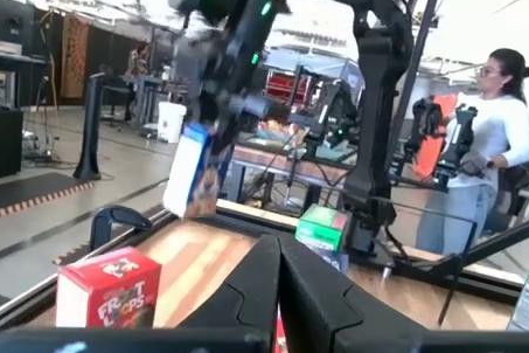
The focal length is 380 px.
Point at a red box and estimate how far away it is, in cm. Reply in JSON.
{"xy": [108, 284], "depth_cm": 29.0}
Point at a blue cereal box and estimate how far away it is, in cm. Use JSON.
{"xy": [199, 167], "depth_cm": 49.8}
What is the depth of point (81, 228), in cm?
264.9
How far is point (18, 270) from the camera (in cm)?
199.5
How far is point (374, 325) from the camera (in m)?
0.059
